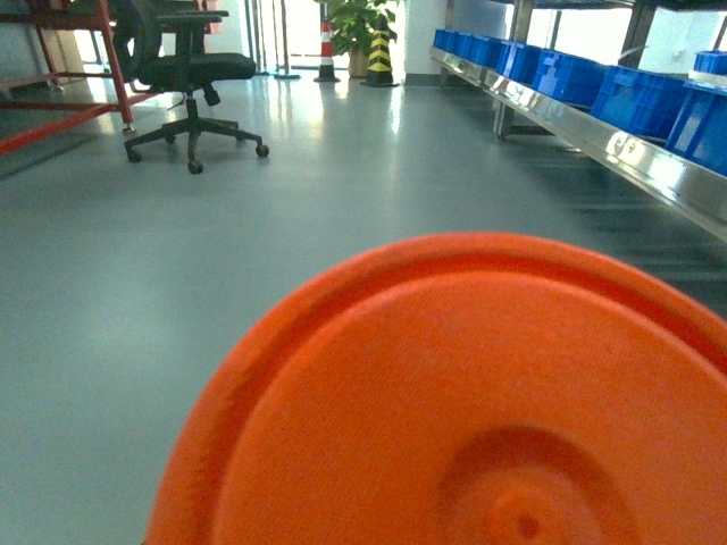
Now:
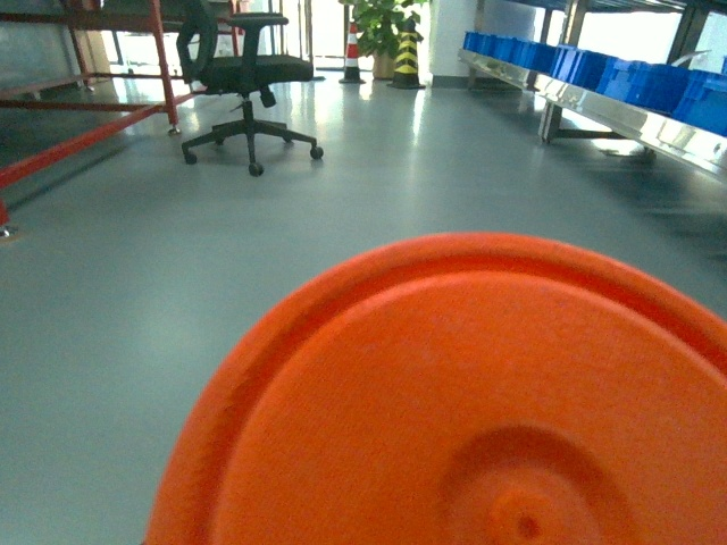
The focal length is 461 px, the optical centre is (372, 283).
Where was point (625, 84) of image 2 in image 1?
[553, 79]
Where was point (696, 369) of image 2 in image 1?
moved
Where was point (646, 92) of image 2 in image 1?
[571, 87]
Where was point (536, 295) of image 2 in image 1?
moved
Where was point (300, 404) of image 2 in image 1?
moved
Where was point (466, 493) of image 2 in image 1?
on the gripper
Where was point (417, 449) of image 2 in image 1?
moved
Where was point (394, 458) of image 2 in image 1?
moved
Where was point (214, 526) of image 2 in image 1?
on the gripper
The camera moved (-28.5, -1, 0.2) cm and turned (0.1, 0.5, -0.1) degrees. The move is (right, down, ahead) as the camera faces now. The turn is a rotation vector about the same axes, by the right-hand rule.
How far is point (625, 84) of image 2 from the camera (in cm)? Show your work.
Match in image 1: (553, 79)
Lens distortion: small
Corrected for the turn = (553, 79) rotated by (-0.1, -0.5, 0.1) degrees = (549, 81)
Parallax in x = 549 - 625 = -76 px
Pixels from centre = 549 - 372 = 177 px
Depth = (focal length × move right - pixels from centre × move ahead) / parallax = (461 × (-28.5) - 177 × 0.2) / (-76) = (-13138.5 - 35.4) / (-76) = -13173.9 / (-76) = 173.3 cm
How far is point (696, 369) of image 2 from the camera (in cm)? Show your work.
Match in image 1: it moved, so can't triangulate
Depth ≈ 10.1 cm
